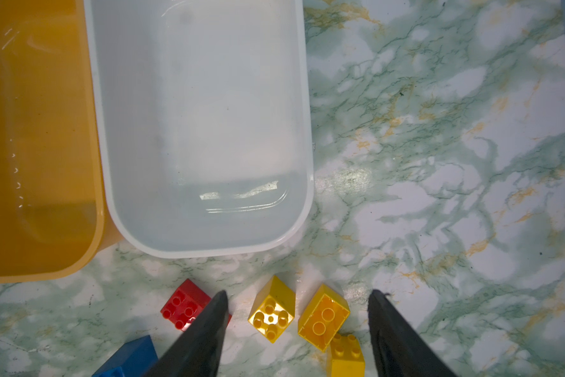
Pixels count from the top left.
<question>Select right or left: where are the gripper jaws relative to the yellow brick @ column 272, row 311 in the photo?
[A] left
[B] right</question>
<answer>[B]</answer>
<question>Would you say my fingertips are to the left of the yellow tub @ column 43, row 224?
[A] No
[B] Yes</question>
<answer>[A]</answer>
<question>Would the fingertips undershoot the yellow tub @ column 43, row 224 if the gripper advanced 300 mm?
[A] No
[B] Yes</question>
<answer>[A]</answer>
